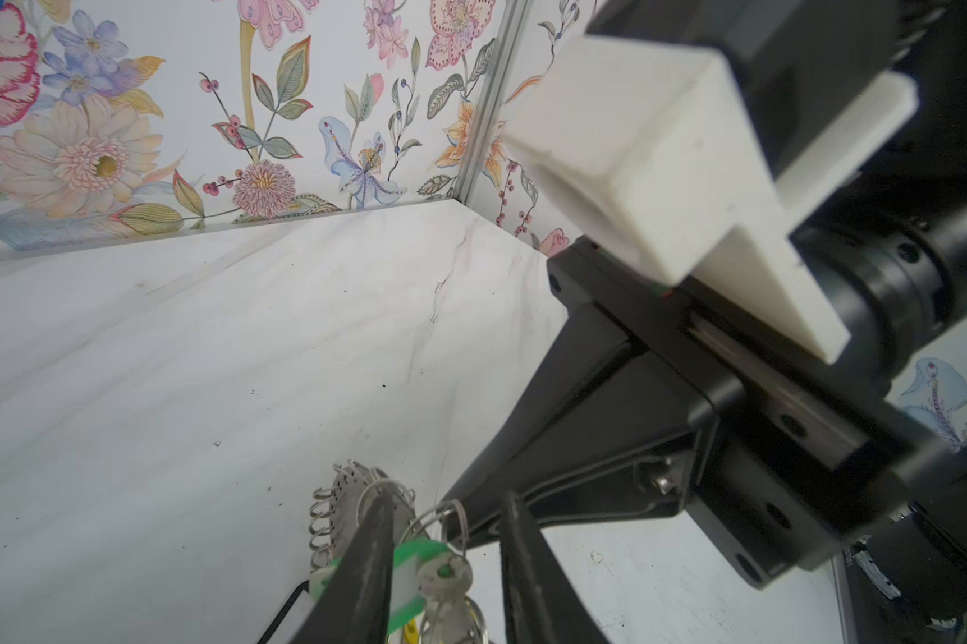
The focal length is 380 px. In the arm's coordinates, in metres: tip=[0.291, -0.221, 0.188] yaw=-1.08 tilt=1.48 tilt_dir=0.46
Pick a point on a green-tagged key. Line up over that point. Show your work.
Green-tagged key: pixel (443, 575)
Spot straight below the gripper: (444, 519)
Error right in the image ≈ 0.007 m
Error up in the image ≈ 0.000 m
Image right, in the arm's axes = (cos(yaw), sin(yaw)) = (cos(-1.08), sin(-1.08)) = (0.471, -0.882)
Image up, in the arm's axes = (-sin(yaw), cos(yaw)) = (0.882, 0.471)
Move = error right × image right + error up × image up = 0.007 × (0.471, -0.882) + 0.000 × (0.882, 0.471) = (0.003, -0.006) m
Goal = tip + move = (0.291, -0.221) + (0.003, -0.006) = (0.294, -0.227) m
Length of the move = √(0.003² + (-0.006)²) = 0.007 m
Already lined up (within 0.02 m)? 0.007 < 0.02, so yes
